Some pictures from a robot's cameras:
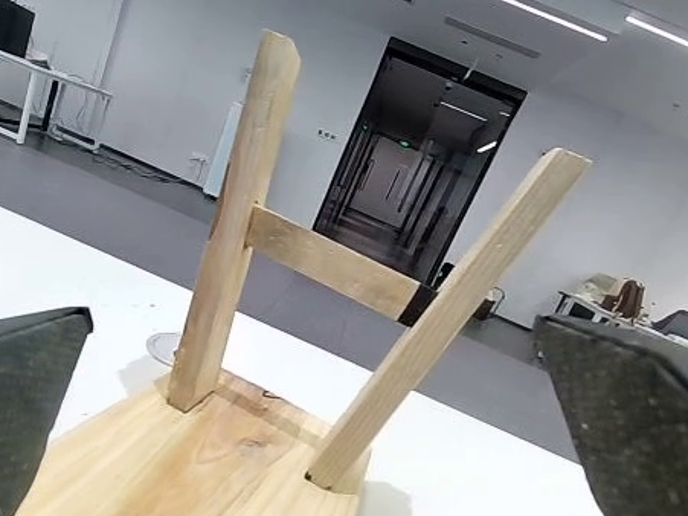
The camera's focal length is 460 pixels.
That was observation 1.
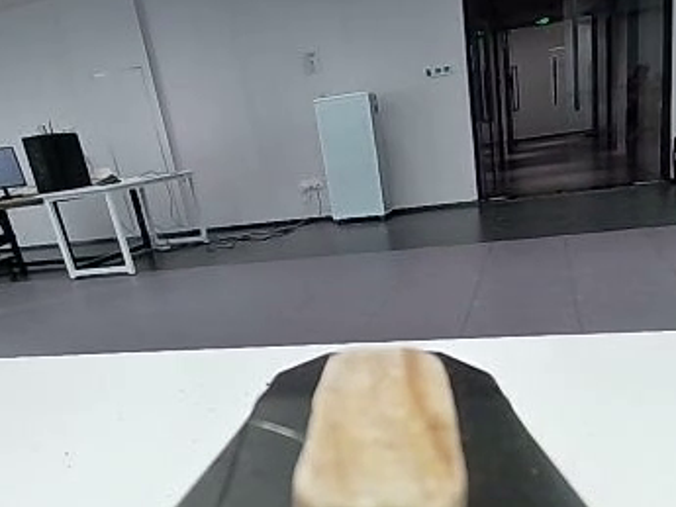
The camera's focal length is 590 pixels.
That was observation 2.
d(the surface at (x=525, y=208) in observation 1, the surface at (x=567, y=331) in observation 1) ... 15cm
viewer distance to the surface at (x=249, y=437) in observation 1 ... 26cm
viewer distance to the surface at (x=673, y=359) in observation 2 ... 35cm
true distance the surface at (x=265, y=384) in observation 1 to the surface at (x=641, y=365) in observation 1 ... 32cm
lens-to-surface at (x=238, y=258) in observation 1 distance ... 26cm
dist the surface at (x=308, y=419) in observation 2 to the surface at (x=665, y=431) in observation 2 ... 26cm
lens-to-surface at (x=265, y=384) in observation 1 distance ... 36cm
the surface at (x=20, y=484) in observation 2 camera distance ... 33cm
